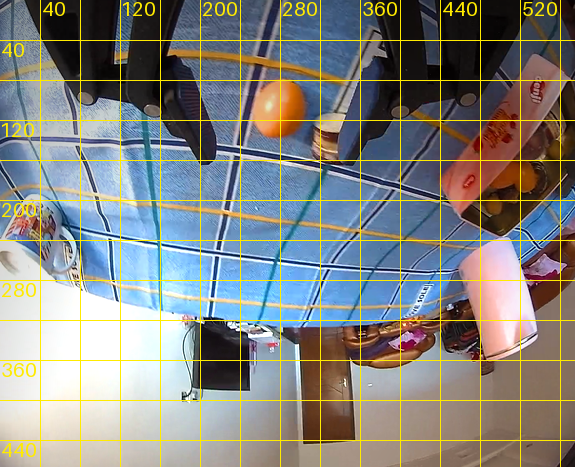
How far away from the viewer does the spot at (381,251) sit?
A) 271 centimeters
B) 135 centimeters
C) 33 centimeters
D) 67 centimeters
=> C
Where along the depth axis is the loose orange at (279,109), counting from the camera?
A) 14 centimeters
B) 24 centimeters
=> A
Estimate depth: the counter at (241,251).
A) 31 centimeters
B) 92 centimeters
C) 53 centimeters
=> A
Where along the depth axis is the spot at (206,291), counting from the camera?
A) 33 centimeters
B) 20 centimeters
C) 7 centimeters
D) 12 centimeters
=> A
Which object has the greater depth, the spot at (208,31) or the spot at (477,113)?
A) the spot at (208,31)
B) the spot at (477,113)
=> B
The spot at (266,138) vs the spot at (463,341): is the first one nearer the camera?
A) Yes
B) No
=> A
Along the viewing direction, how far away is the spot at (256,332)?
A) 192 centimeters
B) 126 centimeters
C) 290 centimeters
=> A
